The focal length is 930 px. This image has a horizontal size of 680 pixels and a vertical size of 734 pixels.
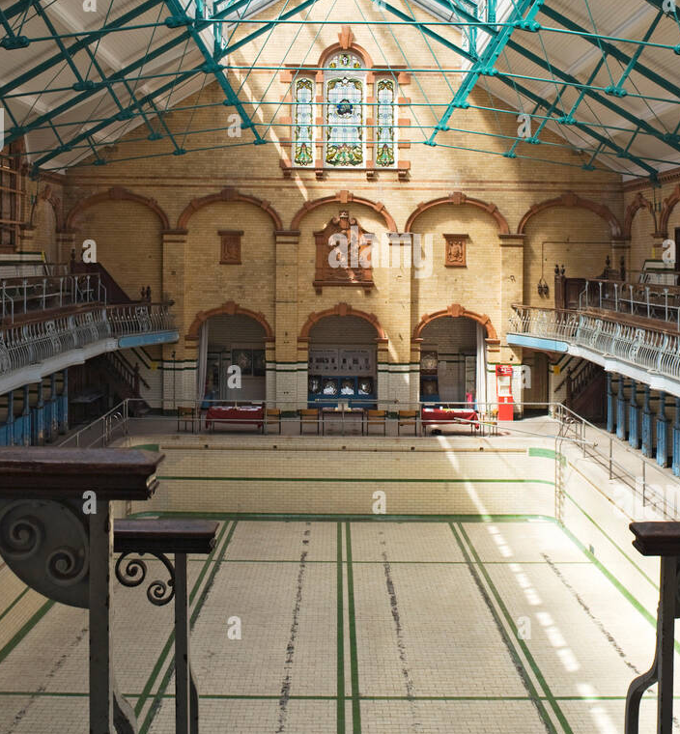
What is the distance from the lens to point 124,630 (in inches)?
545

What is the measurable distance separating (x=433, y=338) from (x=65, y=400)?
11.4 meters

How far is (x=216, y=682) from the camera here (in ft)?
40.3

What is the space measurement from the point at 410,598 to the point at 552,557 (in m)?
3.44

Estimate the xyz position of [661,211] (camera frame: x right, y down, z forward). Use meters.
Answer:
(8.73, -4.24, 24.62)

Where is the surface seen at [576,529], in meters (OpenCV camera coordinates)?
(4.65, 3.17, 18.34)

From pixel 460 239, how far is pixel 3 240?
12.2 meters

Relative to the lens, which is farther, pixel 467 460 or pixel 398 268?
pixel 398 268

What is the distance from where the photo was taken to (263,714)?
449 inches

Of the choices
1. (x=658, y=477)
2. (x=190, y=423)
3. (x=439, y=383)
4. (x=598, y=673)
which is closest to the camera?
(x=598, y=673)

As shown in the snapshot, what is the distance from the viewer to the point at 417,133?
26.0m

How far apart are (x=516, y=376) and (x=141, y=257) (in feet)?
36.7

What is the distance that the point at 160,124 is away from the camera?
24.6m

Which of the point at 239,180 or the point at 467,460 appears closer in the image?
the point at 467,460

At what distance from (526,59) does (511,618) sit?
14157 millimetres

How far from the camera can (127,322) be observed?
23657 millimetres

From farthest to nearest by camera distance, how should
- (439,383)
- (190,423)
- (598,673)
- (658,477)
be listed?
(439,383), (190,423), (658,477), (598,673)

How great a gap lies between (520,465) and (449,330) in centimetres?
853

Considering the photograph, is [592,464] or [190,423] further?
[190,423]

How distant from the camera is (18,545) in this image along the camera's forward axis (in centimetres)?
188

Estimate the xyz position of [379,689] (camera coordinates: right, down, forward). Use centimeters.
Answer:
(51, 404, 1204)

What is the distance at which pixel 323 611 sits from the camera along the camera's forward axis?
1470cm

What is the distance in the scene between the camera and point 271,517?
20225mm
